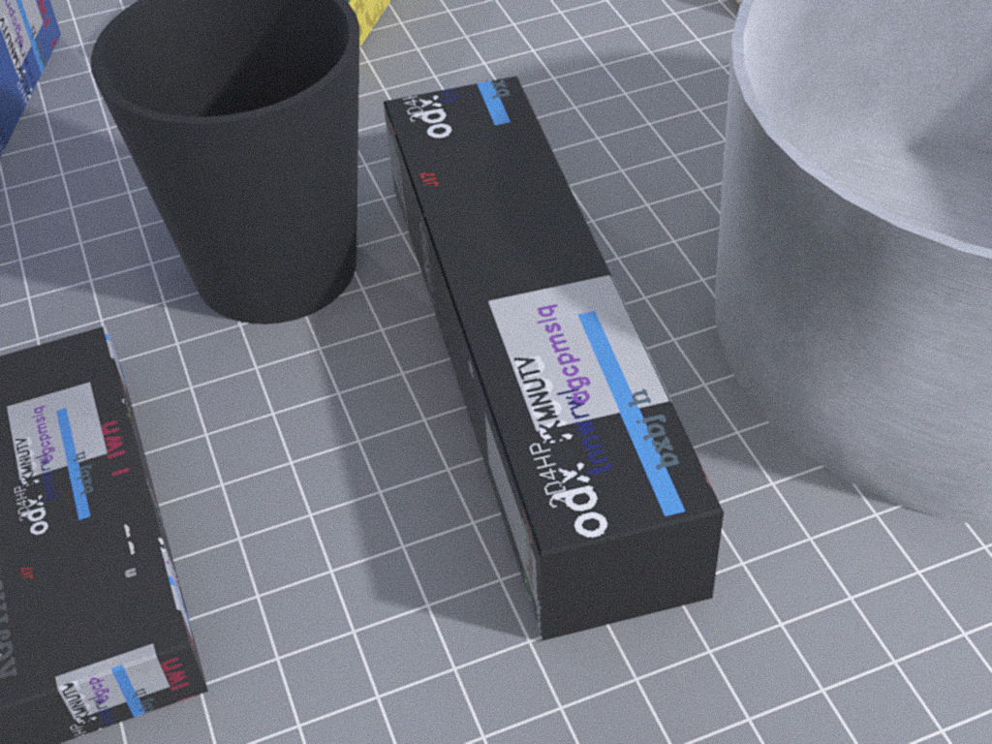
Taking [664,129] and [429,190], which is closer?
[429,190]

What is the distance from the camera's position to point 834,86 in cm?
43.8

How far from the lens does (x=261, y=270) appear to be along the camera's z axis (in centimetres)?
40.7

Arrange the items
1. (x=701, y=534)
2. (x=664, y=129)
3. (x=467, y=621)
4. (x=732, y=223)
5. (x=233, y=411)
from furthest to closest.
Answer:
(x=664, y=129) → (x=233, y=411) → (x=732, y=223) → (x=467, y=621) → (x=701, y=534)

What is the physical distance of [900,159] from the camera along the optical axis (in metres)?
0.464

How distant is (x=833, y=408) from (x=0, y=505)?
0.223 metres

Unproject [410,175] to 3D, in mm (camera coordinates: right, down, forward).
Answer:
(-27, -61, 415)

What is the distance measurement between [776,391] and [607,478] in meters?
0.074

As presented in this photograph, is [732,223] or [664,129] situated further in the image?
[664,129]

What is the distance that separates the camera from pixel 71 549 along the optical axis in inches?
13.48

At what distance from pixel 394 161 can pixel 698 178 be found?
0.351 feet

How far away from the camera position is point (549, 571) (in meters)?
0.322

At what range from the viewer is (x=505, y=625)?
34.8 cm

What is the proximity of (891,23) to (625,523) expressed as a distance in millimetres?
207

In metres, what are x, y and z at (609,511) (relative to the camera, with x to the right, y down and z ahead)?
(0.028, 0.034, 0.324)

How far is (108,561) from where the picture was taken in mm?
339

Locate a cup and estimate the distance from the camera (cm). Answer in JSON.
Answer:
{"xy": [248, 170], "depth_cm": 37.3}

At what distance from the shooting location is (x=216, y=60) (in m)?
0.422
